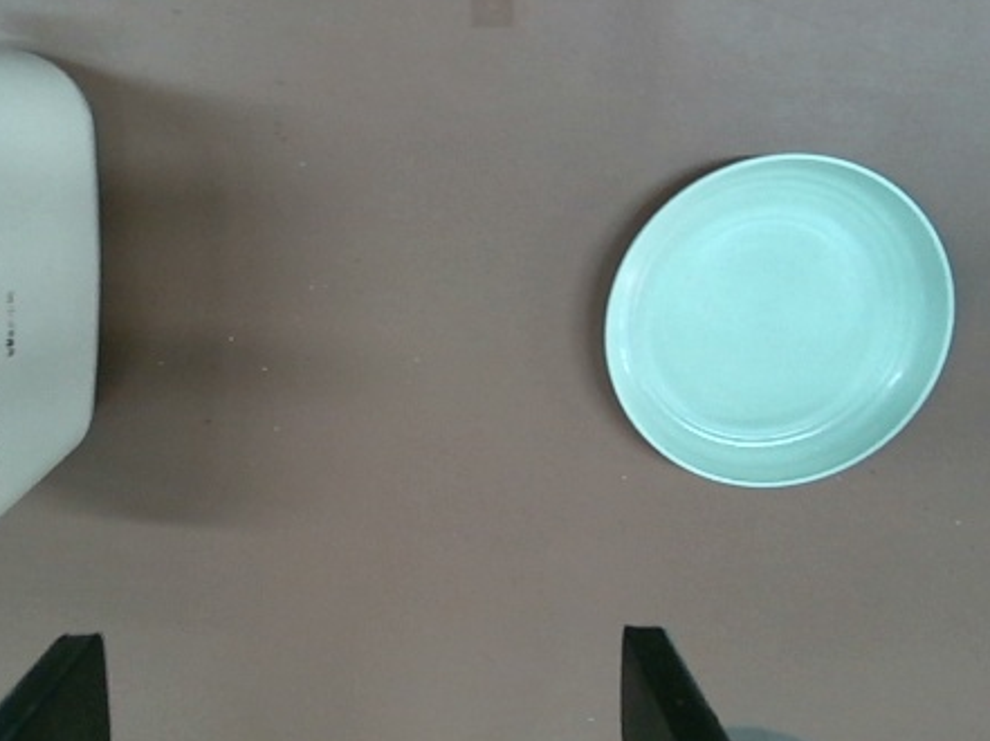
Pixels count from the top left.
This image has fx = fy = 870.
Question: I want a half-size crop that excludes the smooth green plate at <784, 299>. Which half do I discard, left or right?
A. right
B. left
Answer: A.

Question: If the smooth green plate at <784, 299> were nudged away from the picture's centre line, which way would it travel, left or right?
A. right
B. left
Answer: A.

